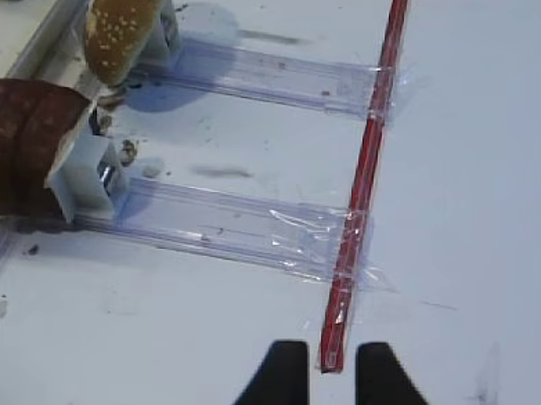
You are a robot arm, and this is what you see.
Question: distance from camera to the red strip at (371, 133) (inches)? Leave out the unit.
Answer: 14.9

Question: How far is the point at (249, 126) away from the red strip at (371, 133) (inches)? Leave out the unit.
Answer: 2.7

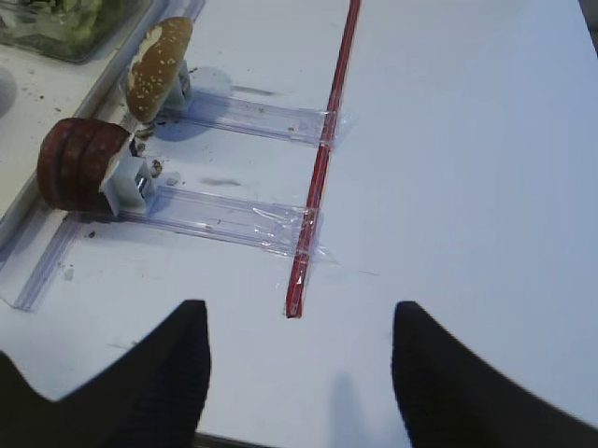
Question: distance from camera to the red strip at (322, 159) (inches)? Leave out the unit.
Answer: 14.9

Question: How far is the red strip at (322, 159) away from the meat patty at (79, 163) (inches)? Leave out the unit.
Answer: 7.1

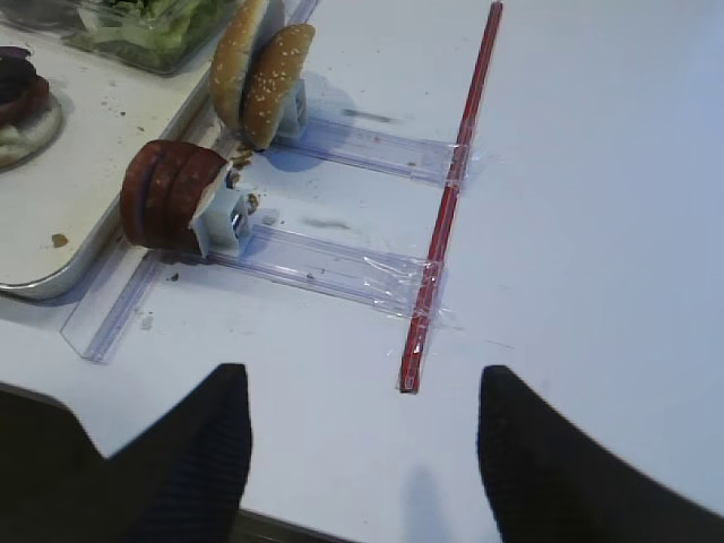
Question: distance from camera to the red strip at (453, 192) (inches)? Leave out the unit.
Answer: 15.1

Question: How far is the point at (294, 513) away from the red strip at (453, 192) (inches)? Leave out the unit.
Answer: 8.8

